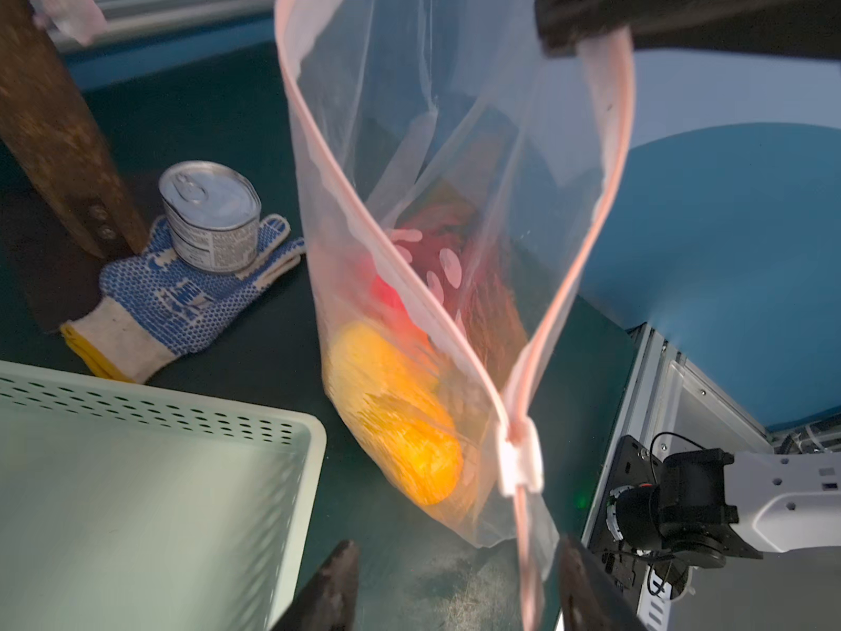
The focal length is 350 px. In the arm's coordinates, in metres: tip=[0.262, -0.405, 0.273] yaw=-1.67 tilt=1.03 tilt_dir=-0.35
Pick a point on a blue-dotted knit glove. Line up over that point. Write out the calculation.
Blue-dotted knit glove: pixel (178, 306)
Spot straight below the gripper: (345, 551)
Offset right in the image ≈ -0.175 m
Offset up in the image ≈ 0.181 m
Image right, in the arm's axes = (cos(yaw), sin(yaw)) = (cos(-1.67), sin(-1.67)) = (-0.099, -0.995)
Image up, in the arm's axes = (-sin(yaw), cos(yaw)) = (0.995, -0.099)
Move = offset right · image right + offset up · image up = -0.175 · (-0.099, -0.995) + 0.181 · (0.995, -0.099) = (0.197, 0.156) m
New position = tip + move = (0.262, -0.405) + (0.197, 0.156) = (0.459, -0.249) m
Distance to move = √(0.197² + 0.156²) = 0.251 m
Lined up to begin with (within 0.02 m)? 0.251 ≥ 0.02, so no
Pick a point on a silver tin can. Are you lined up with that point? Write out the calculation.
Silver tin can: pixel (212, 214)
Spot straight below the gripper: (345, 551)
Offset right in the image ≈ -0.155 m
Offset up in the image ≈ 0.235 m
Image right, in the arm's axes = (cos(yaw), sin(yaw)) = (cos(-1.67), sin(-1.67)) = (-0.099, -0.995)
Image up, in the arm's axes = (-sin(yaw), cos(yaw)) = (0.995, -0.099)
Move = offset right · image right + offset up · image up = -0.155 · (-0.099, -0.995) + 0.235 · (0.995, -0.099) = (0.249, 0.131) m
New position = tip + move = (0.262, -0.405) + (0.249, 0.131) = (0.511, -0.274) m
Distance to move = √(0.249² + 0.131²) = 0.281 m
Lined up (within 0.02 m)? 0.281 ≥ 0.02, so no
